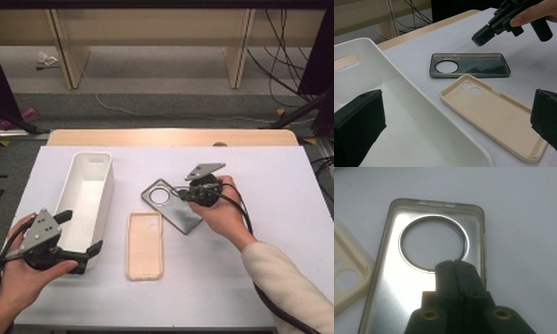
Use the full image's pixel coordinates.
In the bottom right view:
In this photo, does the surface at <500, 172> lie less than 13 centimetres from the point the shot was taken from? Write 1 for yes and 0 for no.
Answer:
0
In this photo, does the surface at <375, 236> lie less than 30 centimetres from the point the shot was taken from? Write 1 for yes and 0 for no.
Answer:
1
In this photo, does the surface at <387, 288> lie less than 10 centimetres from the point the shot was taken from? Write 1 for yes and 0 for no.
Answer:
0
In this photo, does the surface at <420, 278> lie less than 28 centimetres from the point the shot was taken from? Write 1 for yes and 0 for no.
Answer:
1
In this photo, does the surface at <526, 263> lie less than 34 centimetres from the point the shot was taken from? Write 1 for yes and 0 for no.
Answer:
1
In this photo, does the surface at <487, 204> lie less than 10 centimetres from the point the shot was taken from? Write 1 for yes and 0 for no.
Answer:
0
